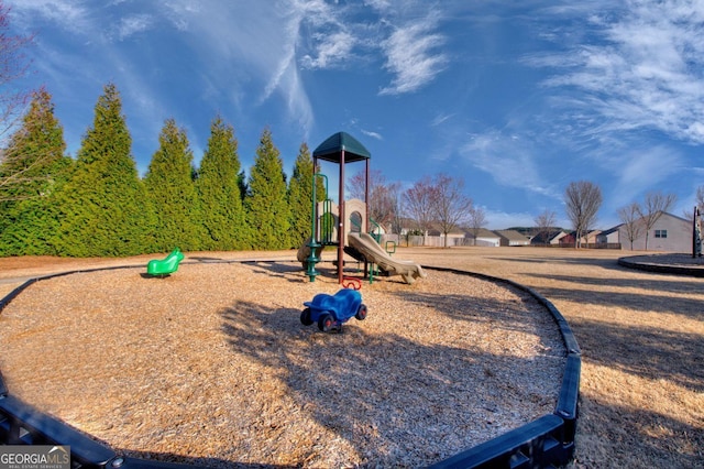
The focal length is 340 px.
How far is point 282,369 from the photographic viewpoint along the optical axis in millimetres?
3258

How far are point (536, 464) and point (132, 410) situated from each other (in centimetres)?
268

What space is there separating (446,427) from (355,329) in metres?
2.49

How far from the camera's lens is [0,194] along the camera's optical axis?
1309 cm

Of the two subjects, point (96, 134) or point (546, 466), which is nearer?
point (546, 466)

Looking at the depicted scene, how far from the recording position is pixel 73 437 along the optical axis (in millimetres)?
1632

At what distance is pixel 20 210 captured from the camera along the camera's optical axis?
14078 millimetres

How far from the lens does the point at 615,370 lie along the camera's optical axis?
3.27m

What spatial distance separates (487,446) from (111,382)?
3.10m

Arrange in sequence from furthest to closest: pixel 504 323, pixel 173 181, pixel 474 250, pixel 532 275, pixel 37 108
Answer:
pixel 474 250
pixel 173 181
pixel 37 108
pixel 532 275
pixel 504 323

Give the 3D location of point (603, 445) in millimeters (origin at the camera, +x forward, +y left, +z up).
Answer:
(2113, -1573, -1318)

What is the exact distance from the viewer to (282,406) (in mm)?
2531

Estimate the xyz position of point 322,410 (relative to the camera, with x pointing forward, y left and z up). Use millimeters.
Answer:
(2467, 213, -1281)

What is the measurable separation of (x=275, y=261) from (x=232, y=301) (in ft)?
25.0

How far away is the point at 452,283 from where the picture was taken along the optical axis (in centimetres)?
852

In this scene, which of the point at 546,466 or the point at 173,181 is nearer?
the point at 546,466

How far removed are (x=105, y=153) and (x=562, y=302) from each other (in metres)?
18.9

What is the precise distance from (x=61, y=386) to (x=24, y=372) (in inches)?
27.0

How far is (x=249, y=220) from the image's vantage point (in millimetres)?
21453

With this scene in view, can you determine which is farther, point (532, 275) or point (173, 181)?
point (173, 181)

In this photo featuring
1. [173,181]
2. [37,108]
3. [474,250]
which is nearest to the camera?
[37,108]

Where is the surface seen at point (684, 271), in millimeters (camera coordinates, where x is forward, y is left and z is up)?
(10500, -10344, -1146)

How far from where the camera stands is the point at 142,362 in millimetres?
3438
